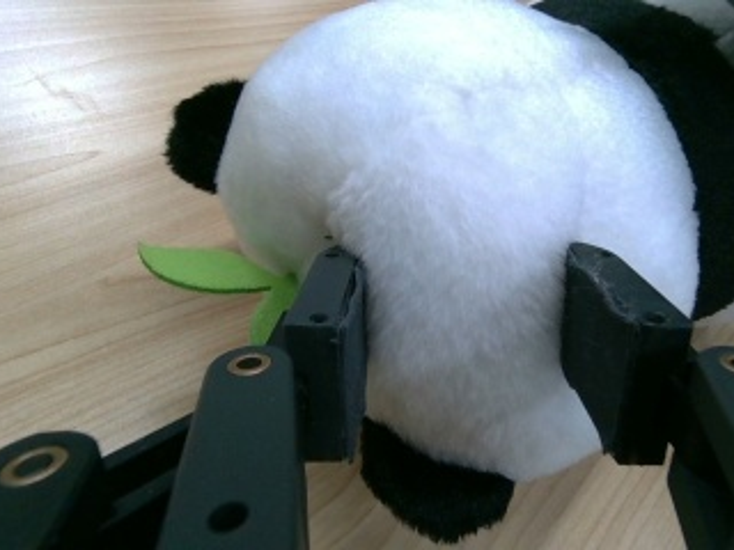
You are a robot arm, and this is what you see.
range offset point x=108, y=344 behind point x=613, y=26 (millimeters) ... 31
camera depth of point x=260, y=44 (millimeters) ... 275
point x=677, y=480 camera distance (millimeters) ... 66
